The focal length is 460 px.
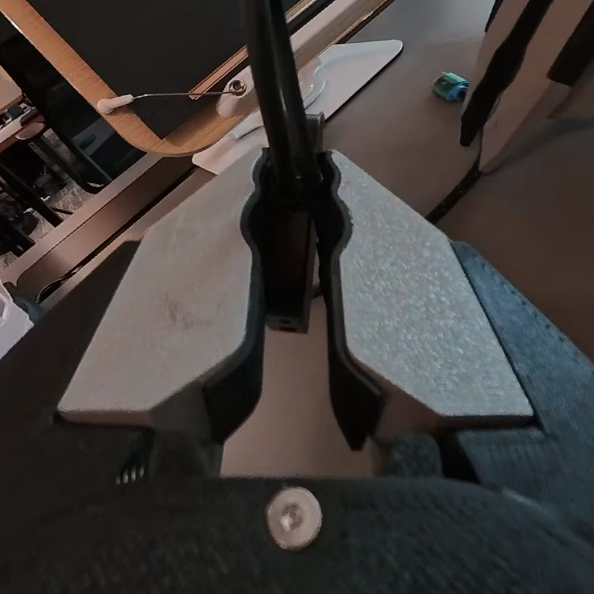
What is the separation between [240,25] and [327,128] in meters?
0.12

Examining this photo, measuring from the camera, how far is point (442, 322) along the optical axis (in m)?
0.08

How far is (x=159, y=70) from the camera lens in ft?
0.96

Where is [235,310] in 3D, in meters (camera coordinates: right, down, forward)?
(-0.010, 0.001, 0.082)

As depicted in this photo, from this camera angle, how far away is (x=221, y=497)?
5.8 centimetres

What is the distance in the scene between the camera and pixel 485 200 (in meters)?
0.25

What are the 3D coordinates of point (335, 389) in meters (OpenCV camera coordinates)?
(0.007, 0.014, 0.084)

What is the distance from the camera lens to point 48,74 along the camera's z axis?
1.45 metres

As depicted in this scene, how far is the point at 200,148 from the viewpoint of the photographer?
0.31 metres

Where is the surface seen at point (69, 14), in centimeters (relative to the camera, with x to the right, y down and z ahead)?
(-15.5, -19.2, 28.0)

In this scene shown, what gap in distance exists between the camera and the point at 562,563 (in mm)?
53

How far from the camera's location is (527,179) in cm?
24.2

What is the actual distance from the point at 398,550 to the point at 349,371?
2.5 centimetres

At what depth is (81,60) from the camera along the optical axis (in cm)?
28.6
